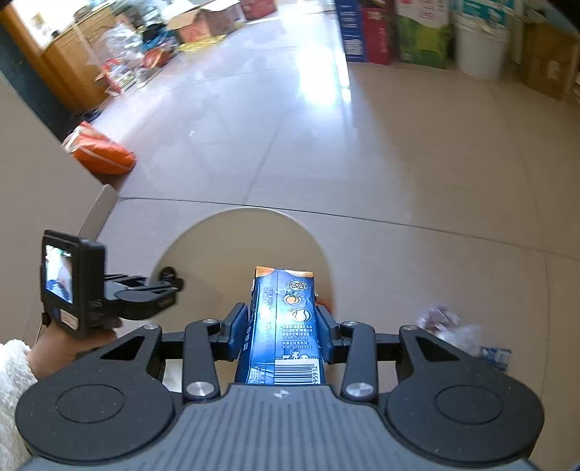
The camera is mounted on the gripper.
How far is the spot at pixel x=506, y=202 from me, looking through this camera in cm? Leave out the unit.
53.0
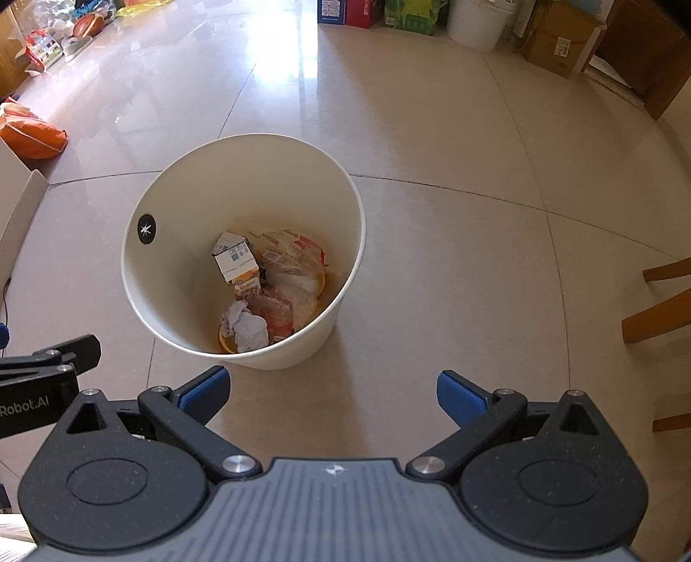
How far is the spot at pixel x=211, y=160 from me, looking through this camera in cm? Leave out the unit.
32.8
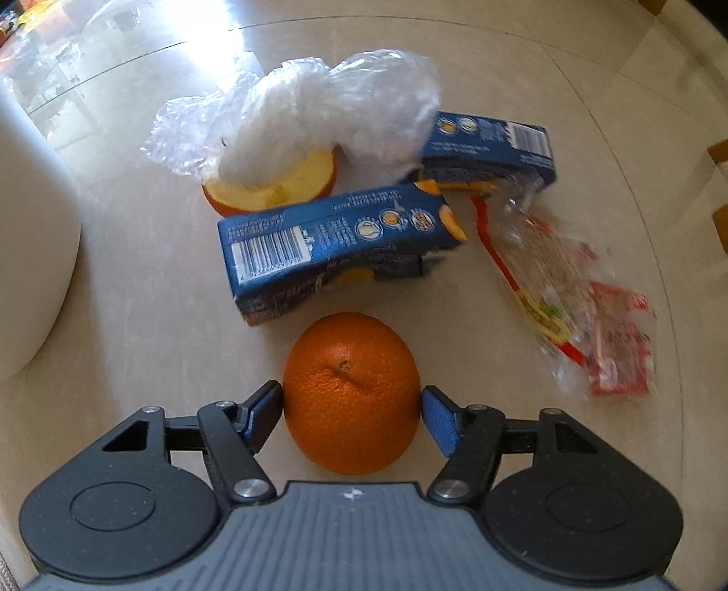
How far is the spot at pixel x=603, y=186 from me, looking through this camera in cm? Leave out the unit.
24.1
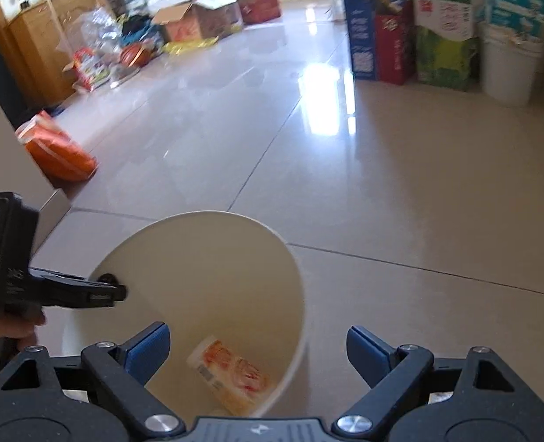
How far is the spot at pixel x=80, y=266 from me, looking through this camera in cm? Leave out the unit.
76.2
